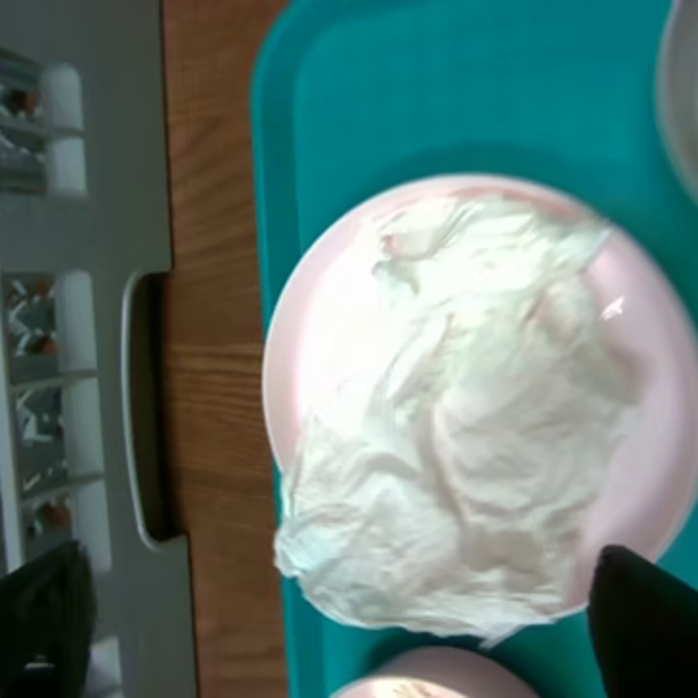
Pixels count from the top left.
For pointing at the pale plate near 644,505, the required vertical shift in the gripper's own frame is down.
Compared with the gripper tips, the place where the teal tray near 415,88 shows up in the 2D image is higher.
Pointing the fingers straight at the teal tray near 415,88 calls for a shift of 1.2 in right and 2.4 in up.
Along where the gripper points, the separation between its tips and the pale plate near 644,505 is 4.8 in.
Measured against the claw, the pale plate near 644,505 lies right.
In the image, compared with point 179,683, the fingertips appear higher.
